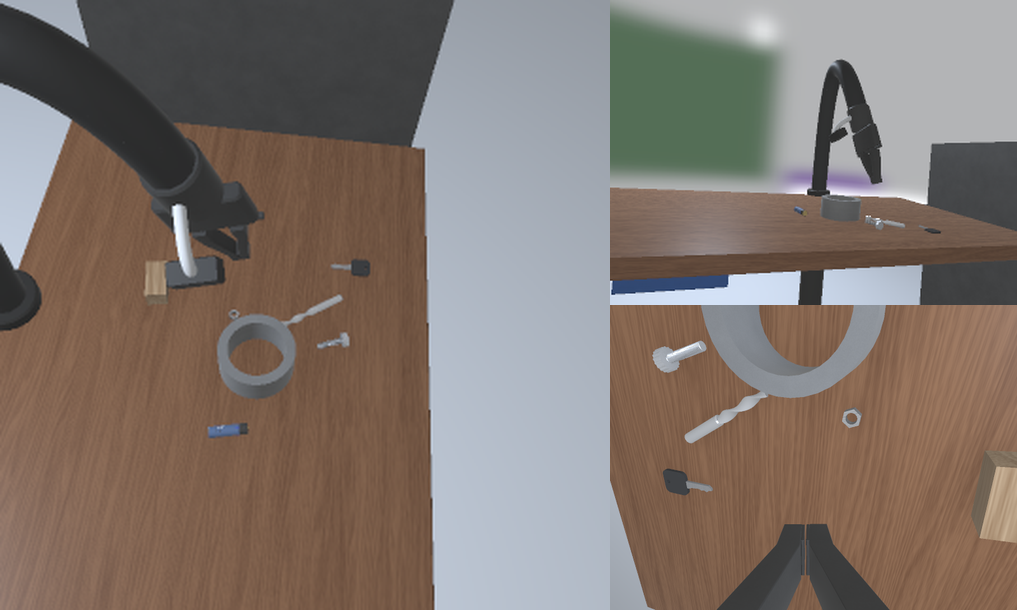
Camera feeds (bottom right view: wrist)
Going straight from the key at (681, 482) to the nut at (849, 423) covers 192 millimeters.
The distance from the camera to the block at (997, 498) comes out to 174 millimeters.
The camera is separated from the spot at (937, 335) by 169 millimeters.
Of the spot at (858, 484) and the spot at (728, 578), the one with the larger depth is the spot at (728, 578).
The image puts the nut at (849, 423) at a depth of 204 millimeters.
